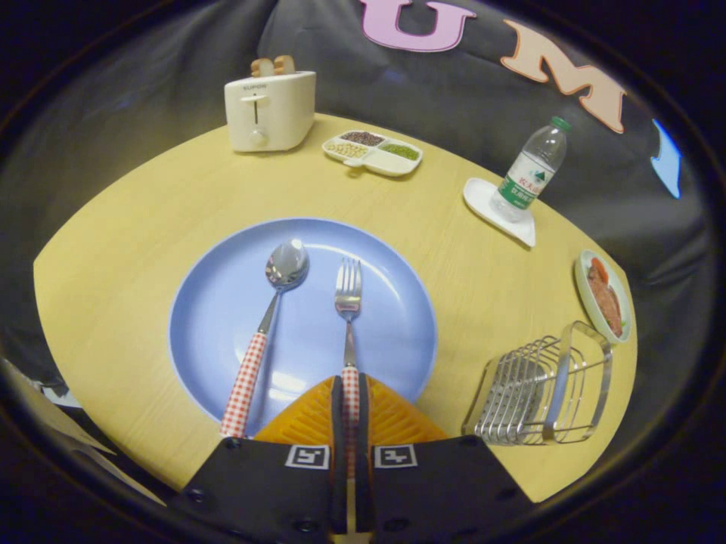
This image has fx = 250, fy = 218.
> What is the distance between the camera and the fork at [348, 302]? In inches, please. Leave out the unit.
8.2
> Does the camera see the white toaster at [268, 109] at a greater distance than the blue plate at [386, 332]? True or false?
true
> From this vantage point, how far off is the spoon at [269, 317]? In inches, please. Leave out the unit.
7.3
